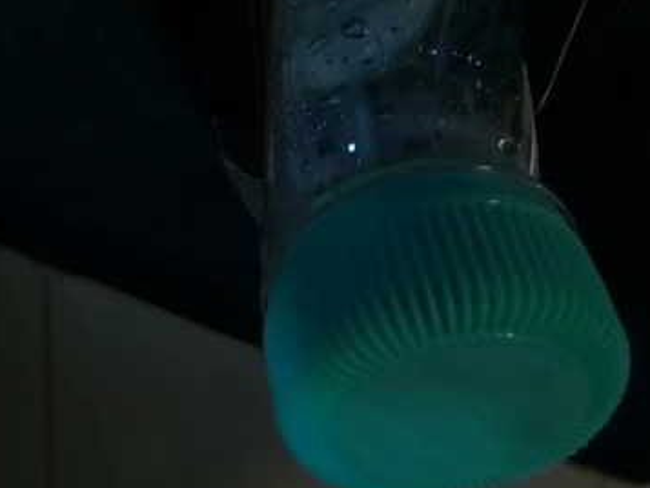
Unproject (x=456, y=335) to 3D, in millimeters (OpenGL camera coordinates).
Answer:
(11, -8, -63)

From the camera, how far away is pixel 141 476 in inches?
31.12

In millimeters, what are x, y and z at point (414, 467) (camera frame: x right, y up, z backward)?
(9, -23, -74)

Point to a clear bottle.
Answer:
[396, 117]

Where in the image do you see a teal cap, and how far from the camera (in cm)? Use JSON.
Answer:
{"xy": [446, 334], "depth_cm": 6.3}

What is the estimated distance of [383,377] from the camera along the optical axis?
6.7cm

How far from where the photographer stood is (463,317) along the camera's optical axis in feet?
0.207

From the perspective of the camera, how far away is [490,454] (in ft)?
0.242

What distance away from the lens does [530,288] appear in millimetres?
64

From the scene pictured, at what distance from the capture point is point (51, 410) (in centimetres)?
77.2

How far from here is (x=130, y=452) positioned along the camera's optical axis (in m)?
0.786

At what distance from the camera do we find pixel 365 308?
6.5cm
